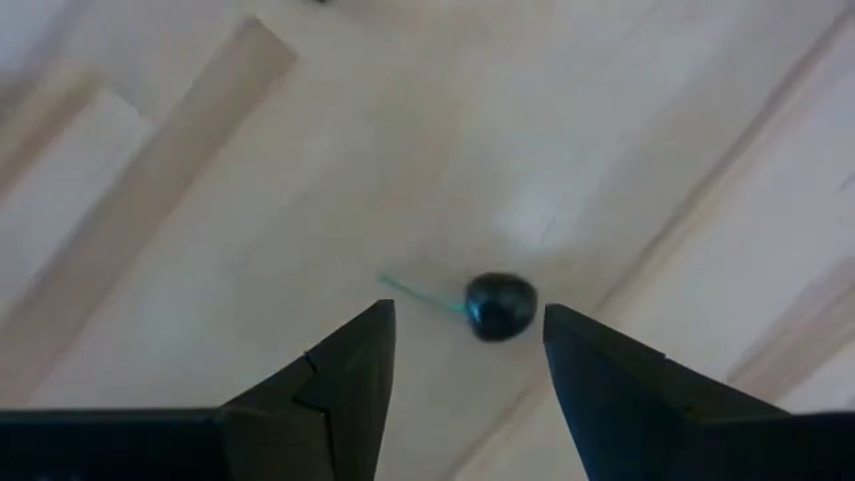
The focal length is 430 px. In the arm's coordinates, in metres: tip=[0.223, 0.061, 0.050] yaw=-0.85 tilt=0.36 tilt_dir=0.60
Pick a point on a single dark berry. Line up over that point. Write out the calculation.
Single dark berry: pixel (502, 305)
Going straight down, the gripper lands at: (453, 298)
Gap right in the image ≈ 0.014 m
Gap up in the image ≈ 0.000 m
Image right, in the arm's axes = (cos(yaw), sin(yaw)) = (cos(-0.85), sin(-0.85)) = (0.660, -0.751)
Image up, in the arm's axes = (-sin(yaw), cos(yaw)) = (0.751, 0.660)
Move = gap right × image right + gap up × image up = 0.014 × (0.660, -0.751) + 0.000 × (0.751, 0.660) = (0.009, -0.011) m
Target = tip + move = (0.223, 0.061) + (0.009, -0.011) = (0.232, 0.050) m
Length of the move = √(0.009² + (-0.011)²) = 0.014 m
Lined up to begin with (within 0.02 m)? 0.014 < 0.02, so yes
